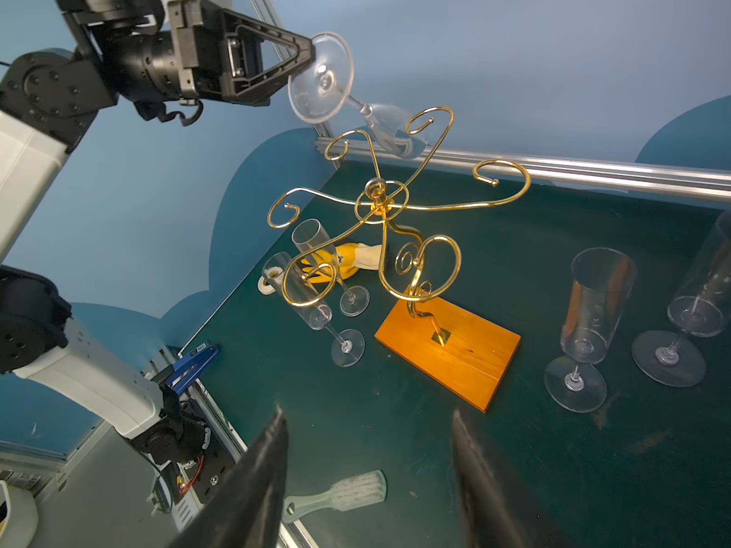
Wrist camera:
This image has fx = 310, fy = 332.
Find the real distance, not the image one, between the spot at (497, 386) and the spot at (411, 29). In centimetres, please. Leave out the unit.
60.9
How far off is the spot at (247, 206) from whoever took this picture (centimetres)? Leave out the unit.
85.6
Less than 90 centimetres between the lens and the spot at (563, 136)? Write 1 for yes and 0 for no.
1
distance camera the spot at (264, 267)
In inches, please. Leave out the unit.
33.6
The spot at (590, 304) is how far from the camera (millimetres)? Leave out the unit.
283
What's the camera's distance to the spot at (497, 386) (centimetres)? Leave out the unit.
46.7
